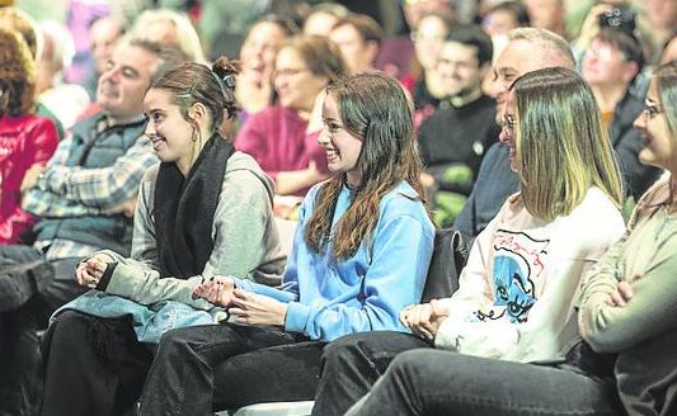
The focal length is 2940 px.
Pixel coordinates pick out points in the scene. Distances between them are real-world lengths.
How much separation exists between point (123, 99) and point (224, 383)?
244cm

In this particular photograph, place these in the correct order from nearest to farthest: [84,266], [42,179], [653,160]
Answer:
1. [653,160]
2. [84,266]
3. [42,179]

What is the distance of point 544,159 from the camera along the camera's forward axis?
5938 millimetres

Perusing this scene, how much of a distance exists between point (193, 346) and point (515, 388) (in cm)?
125

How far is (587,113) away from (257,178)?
143 cm

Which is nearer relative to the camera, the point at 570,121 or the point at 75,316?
the point at 570,121

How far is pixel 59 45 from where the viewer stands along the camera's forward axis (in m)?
11.7

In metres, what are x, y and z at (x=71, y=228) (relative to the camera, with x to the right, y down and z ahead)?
(-0.78, 0.06, 8.61)

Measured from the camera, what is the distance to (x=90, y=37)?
1369cm

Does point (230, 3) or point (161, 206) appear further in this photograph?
point (230, 3)

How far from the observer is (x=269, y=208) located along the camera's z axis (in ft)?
23.7

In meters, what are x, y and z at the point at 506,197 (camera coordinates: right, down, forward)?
(0.46, -0.03, 8.05)

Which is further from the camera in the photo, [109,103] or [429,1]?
[429,1]

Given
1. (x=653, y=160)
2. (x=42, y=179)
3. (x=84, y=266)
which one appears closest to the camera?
(x=653, y=160)

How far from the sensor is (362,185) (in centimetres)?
664

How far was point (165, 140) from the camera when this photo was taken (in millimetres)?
7312

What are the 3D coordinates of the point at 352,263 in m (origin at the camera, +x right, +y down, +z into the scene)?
(0.03, 0.12, 6.51)

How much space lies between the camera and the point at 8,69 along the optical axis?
30.5ft

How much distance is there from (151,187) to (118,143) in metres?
1.25

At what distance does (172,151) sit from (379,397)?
2021 mm

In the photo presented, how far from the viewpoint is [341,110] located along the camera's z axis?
6595 millimetres

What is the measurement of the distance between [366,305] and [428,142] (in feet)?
12.2

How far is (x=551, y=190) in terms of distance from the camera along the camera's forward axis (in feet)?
19.6
